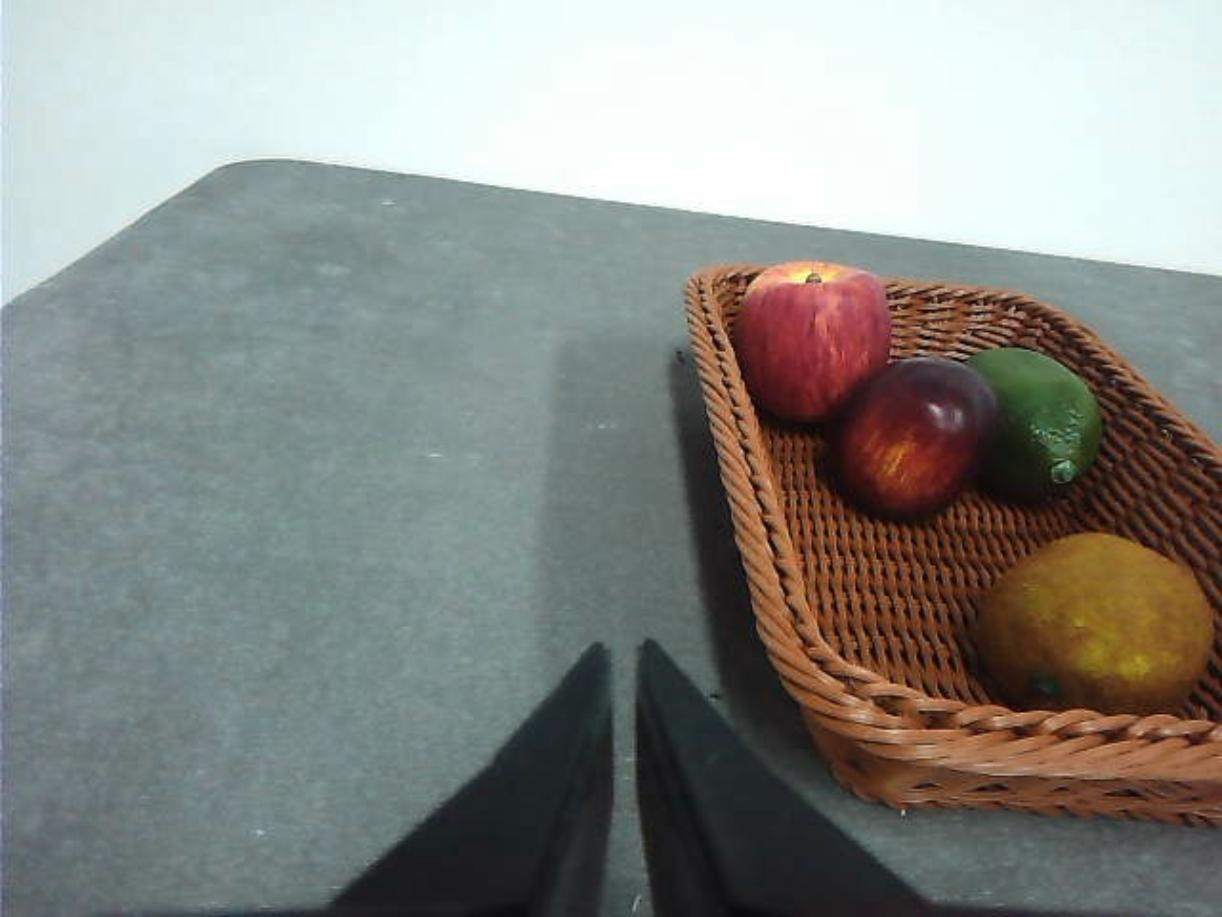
Q: Please work out how wide the dark purple fruit seen at <913, 432> is.
(A) 0.07m
(B) 0.13m
A: (A)
Q: What's the camera's distance to the red apple?
(A) 0.37m
(B) 0.17m
(C) 0.80m
(D) 1.73m
A: (A)
Q: Please estimate how far the dark purple fruit seen at <913, 432> lies from the green fruit seen at <1041, 421>.
(A) 0.06m
(B) 0.09m
(C) 0.14m
A: (A)
